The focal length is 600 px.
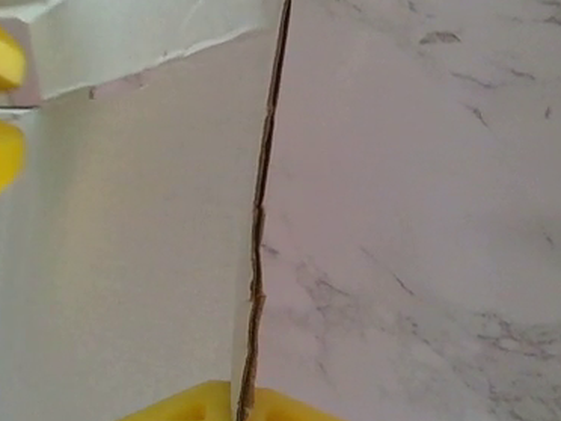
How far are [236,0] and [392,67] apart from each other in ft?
0.234

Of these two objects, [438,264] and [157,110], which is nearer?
[438,264]

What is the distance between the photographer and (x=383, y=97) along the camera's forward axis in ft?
0.778

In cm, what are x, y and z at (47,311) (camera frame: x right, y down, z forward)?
(-10.3, 4.5, 25.7)

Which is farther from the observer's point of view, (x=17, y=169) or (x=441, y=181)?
(x=441, y=181)

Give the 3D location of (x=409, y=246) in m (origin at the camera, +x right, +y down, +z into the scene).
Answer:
(0.049, 0.014, 0.233)

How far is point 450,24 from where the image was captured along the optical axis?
0.233 m

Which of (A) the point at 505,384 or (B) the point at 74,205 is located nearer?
(A) the point at 505,384

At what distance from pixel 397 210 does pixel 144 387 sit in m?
0.126

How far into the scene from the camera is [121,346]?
0.249 meters

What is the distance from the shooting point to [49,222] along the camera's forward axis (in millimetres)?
260

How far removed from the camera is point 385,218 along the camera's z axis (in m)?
0.235

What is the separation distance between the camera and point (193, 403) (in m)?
0.084

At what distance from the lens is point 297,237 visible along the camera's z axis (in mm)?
242

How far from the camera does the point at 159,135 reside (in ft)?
0.823

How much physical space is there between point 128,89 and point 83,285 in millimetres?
88

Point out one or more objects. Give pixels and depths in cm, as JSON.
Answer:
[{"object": "paper box", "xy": [127, 275], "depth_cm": 25.0}, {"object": "worktop", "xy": [502, 124], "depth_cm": 22.8}]

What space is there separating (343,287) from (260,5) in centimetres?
12.1
